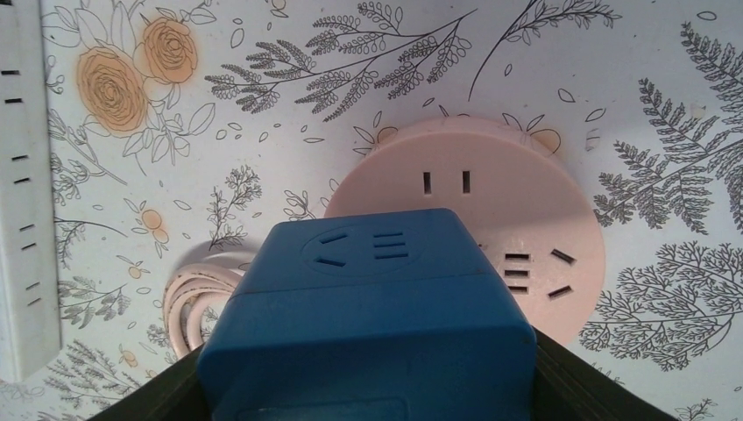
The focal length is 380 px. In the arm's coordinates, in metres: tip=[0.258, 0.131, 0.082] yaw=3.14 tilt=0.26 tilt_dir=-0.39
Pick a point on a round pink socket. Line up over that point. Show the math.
Round pink socket: pixel (463, 164)
Spot straight below the gripper: (424, 233)
Gap right in the picture ~ 0.016 m
Gap up in the picture ~ 0.038 m
Picture right, in the arm's axes = (cos(yaw), sin(yaw)) = (cos(3.14), sin(3.14)) = (-1.000, 0.002)
Picture up, in the arm's axes = (-sin(yaw), cos(yaw)) = (-0.002, -1.000)
Move = gap right * picture right + gap up * picture up = 0.016 * (-1.000, 0.002) + 0.038 * (-0.002, -1.000) = (-0.016, -0.038) m
New position = tip + move = (0.258, 0.131) + (-0.016, -0.038) = (0.242, 0.093) m
Distance to move = sqrt((-0.016)**2 + (-0.038)**2) = 0.041 m
Already lined up (within 0.02 m)? 0.041 >= 0.02, so no
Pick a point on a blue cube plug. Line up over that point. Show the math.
Blue cube plug: pixel (372, 329)
Spot straight below the gripper: (424, 233)
Gap right in the picture ~ 0.005 m, after correcting for the viewing angle (in raw pixels, the point is left of the landing spot)
Gap up in the picture ~ 0.022 m, after correcting for the viewing angle (in raw pixels, the point is below the landing spot)
Picture right, in the arm's axes = (cos(yaw), sin(yaw)) = (cos(3.14), sin(3.14)) = (-1.000, 0.002)
Picture up, in the arm's axes = (-sin(yaw), cos(yaw)) = (-0.002, -1.000)
Move = gap right * picture right + gap up * picture up = 0.005 * (-1.000, 0.002) + 0.022 * (-0.002, -1.000) = (-0.005, -0.022) m
New position = tip + move = (0.258, 0.131) + (-0.005, -0.022) = (0.253, 0.109) m
Distance to move = sqrt((-0.005)**2 + (-0.022)**2) = 0.023 m
Already lined up (within 0.02 m)? 0.023 >= 0.02, so no
